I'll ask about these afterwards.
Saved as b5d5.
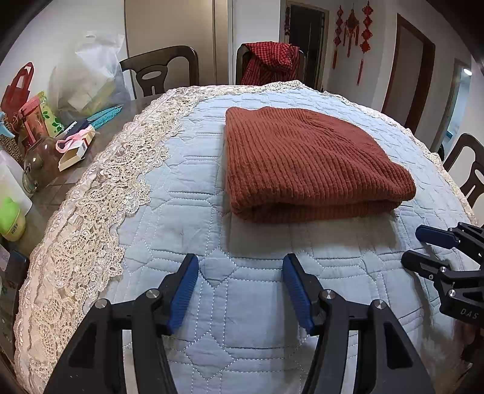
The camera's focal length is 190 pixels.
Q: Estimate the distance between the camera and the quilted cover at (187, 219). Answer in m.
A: 0.146
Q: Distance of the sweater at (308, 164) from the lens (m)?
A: 0.127
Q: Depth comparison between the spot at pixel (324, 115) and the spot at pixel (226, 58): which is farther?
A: spot at pixel (226, 58)
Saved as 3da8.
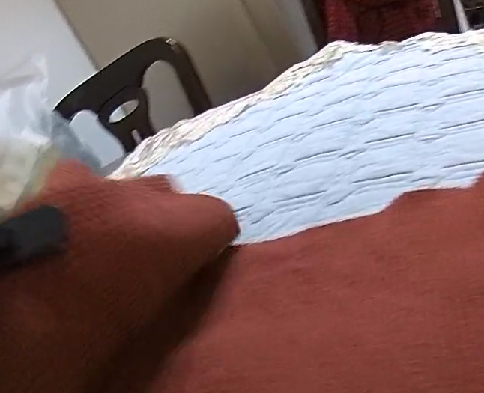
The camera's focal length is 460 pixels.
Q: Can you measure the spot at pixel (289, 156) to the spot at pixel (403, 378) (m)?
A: 0.275
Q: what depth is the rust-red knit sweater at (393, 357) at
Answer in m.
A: 0.146
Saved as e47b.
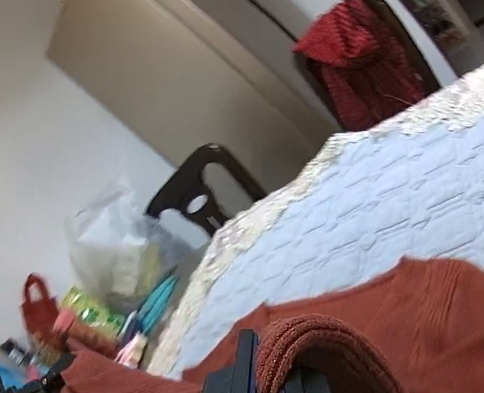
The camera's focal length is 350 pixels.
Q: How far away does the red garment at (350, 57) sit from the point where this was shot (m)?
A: 0.850
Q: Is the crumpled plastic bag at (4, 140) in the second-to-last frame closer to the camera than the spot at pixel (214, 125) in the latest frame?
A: Yes.
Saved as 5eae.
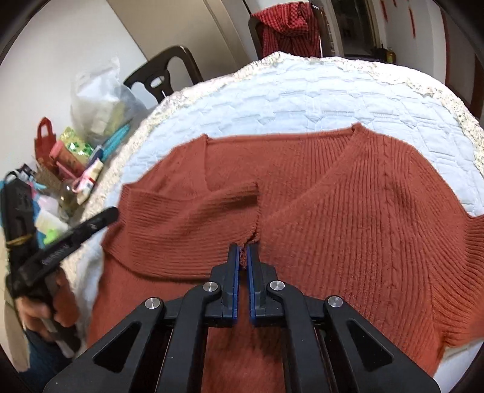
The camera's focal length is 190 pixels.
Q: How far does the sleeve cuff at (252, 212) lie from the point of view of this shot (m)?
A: 0.146
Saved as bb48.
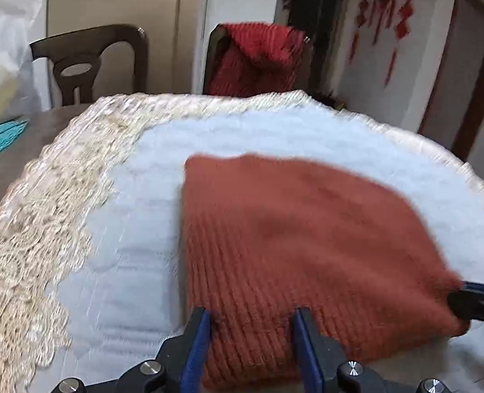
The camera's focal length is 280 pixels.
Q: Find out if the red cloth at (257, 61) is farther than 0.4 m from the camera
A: Yes.
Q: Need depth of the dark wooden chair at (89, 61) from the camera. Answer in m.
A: 0.593
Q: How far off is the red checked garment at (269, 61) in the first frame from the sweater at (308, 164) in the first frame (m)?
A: 0.937
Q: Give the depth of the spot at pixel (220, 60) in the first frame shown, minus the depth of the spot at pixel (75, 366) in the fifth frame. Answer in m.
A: 0.672
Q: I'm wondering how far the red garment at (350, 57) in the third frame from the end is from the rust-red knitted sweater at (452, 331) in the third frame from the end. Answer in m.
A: 0.825
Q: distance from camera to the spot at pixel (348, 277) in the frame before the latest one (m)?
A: 0.093
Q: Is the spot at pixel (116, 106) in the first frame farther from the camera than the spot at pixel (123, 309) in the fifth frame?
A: Yes.
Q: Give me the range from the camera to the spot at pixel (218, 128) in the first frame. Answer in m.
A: 0.256
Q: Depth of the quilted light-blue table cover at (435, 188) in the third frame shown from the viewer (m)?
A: 0.302
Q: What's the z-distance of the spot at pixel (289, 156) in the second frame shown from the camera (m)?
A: 0.394
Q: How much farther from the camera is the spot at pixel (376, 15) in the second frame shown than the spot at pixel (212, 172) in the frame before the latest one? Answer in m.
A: 0.800
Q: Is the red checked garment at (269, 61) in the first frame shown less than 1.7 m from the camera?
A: Yes.
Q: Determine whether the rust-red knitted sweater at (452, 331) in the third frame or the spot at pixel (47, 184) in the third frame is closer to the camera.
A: rust-red knitted sweater at (452, 331) in the third frame
